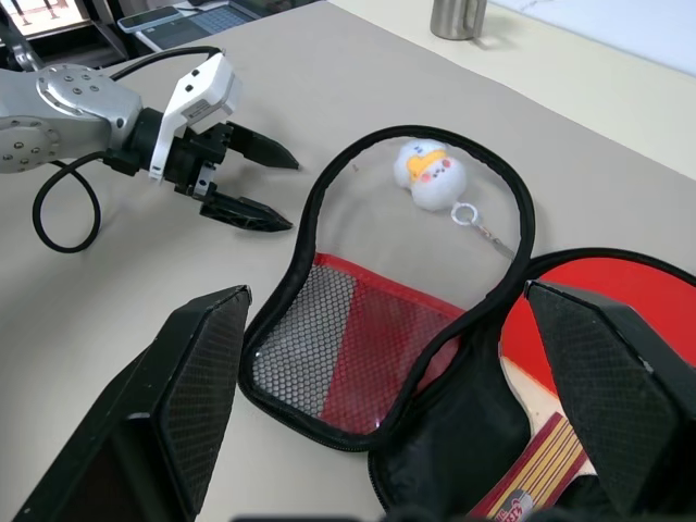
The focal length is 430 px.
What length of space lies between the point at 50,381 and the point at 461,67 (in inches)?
21.77

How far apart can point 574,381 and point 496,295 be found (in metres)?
0.216

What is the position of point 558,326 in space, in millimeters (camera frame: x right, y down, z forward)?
(47, 14, 91)

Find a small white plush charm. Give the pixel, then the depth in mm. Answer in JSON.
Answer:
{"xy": [432, 171], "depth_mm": 352}

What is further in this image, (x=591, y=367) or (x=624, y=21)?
(x=624, y=21)

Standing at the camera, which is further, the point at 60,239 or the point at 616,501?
the point at 60,239

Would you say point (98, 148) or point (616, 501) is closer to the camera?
point (616, 501)

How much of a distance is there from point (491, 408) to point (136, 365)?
236 millimetres

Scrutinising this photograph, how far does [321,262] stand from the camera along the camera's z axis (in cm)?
32.2

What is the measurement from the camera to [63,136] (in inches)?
11.59

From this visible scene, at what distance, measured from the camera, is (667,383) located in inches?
2.41

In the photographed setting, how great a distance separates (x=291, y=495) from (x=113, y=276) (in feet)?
0.719

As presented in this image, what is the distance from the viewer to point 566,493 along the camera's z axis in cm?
22.3

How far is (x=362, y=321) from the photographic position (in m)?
0.300

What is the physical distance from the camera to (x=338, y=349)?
0.947ft

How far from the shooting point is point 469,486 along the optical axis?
9.06 inches

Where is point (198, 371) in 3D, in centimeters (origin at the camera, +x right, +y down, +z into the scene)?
(-2.4, 1.9, 7.2)

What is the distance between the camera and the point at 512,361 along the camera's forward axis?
271mm
